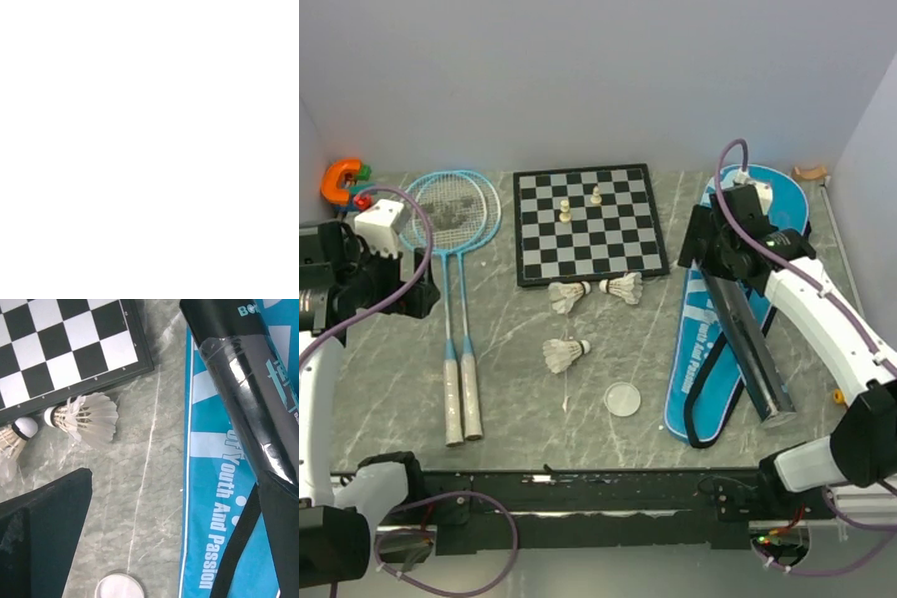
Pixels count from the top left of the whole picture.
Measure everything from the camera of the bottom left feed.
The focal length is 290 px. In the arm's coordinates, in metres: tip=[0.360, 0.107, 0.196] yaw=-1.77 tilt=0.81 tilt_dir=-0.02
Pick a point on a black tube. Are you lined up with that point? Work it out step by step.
Black tube: pixel (259, 413)
Going straight down, the gripper lands at: (208, 443)
Offset right in the picture ≈ 0.050 m
Offset up in the picture ≈ 0.034 m
Picture right, in the arm's axes = (cos(yaw), sin(yaw)) = (cos(-1.77), sin(-1.77)) = (-0.198, -0.980)
Picture up, in the arm's axes = (-sin(yaw), cos(yaw)) = (0.980, -0.198)
Move = offset right × picture right + offset up × picture up = 0.050 × (-0.198, -0.980) + 0.034 × (0.980, -0.198) = (0.023, -0.056) m
Goal = tip + move = (0.360, 0.107) + (0.023, -0.056) = (0.383, 0.051) m
Distance to move = √(0.023² + (-0.056)²) = 0.061 m
Lined up (within 0.02 m)? 0.061 ≥ 0.02, so no
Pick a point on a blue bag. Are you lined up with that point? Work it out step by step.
Blue bag: pixel (209, 472)
Going straight down, the gripper lands at: (208, 443)
Offset right in the picture ≈ 0.001 m
Offset up in the picture ≈ -0.032 m
Picture right, in the arm's axes = (cos(yaw), sin(yaw)) = (cos(-1.77), sin(-1.77)) = (-0.198, -0.980)
Picture up, in the arm's axes = (-sin(yaw), cos(yaw)) = (0.980, -0.198)
Move = offset right × picture right + offset up × picture up = 0.001 × (-0.198, -0.980) + (-0.032) × (0.980, -0.198) = (-0.032, 0.005) m
Goal = tip + move = (0.360, 0.107) + (-0.032, 0.005) = (0.328, 0.112) m
Distance to move = √((-0.032)² + 0.005²) = 0.032 m
Lined up (within 0.02 m)? 0.032 ≥ 0.02, so no
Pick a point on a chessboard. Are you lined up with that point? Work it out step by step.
Chessboard: pixel (25, 354)
Going straight down, the gripper lands at: (208, 443)
Offset right in the picture ≈ -0.218 m
Offset up in the picture ≈ 0.104 m
Picture right, in the arm's axes = (cos(yaw), sin(yaw)) = (cos(-1.77), sin(-1.77)) = (-0.198, -0.980)
Picture up, in the arm's axes = (-sin(yaw), cos(yaw)) = (0.980, -0.198)
Move = offset right × picture right + offset up × picture up = -0.218 × (-0.198, -0.980) + 0.104 × (0.980, -0.198) = (0.145, 0.193) m
Goal = tip + move = (0.360, 0.107) + (0.145, 0.193) = (0.505, 0.300) m
Distance to move = √(0.145² + 0.193²) = 0.241 m
Lined up (within 0.02 m)? 0.241 ≥ 0.02, so no
